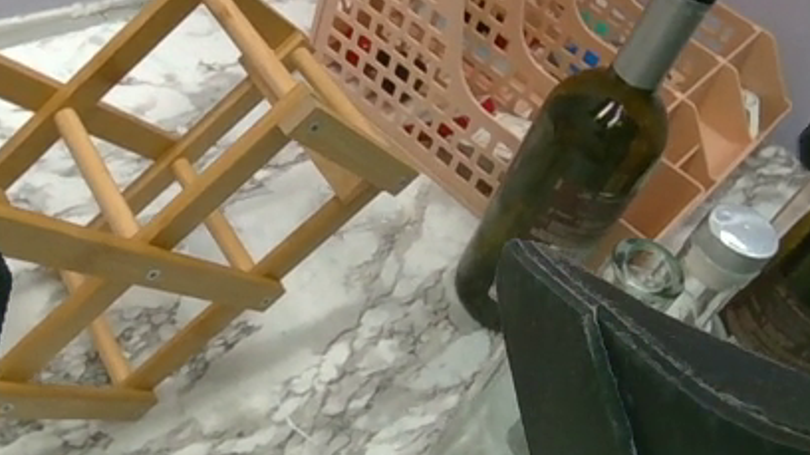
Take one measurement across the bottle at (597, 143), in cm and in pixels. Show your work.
Actual size ~ 6.9 cm
Opposite edges: (543, 107), (644, 176)
Size in the image = sqrt((644 - 543)**2 + (176 - 107)**2) = 122 px
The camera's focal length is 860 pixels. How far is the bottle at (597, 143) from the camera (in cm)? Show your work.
Distance = focal length * actual size / size in the image = 860 * 6.9 / 122 = 48.6 cm
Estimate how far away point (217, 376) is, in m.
0.55
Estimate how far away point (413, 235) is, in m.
0.66
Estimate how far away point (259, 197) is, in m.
0.66
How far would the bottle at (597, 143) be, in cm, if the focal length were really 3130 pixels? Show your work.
Distance = focal length * actual size / size in the image = 3130 * 6.9 / 122 = 177.0 cm
